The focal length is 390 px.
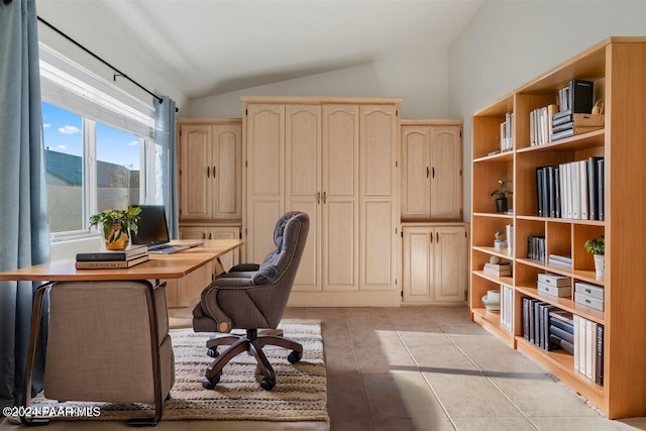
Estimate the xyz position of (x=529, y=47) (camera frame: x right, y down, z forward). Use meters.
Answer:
(1.66, -1.35, 3.12)

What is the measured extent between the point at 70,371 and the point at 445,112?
4.52 meters

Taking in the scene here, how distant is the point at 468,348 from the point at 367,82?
332cm

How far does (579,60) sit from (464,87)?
229 centimetres

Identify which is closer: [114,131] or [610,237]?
[610,237]

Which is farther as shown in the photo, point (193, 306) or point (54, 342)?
point (193, 306)

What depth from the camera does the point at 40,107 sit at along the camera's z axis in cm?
212

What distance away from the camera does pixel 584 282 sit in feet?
7.73

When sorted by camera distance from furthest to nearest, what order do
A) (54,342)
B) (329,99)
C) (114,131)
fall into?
(329,99)
(114,131)
(54,342)

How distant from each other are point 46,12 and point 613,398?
3.81m

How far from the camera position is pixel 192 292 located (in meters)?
4.11

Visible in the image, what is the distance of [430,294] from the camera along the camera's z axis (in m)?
4.22

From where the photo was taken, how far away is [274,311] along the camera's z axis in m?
2.29

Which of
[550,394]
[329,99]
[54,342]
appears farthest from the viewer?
[329,99]

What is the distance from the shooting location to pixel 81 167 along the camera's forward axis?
293 cm

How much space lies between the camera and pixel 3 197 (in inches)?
75.0

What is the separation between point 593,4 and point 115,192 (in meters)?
3.83

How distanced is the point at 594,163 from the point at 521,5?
1.82m

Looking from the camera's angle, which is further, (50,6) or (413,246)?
(413,246)

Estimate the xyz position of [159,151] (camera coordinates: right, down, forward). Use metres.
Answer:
(-1.65, -0.64, 3.92)

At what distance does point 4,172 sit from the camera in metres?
1.91

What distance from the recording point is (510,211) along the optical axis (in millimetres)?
3215

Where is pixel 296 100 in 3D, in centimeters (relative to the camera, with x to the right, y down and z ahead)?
(-28, -121, 408)
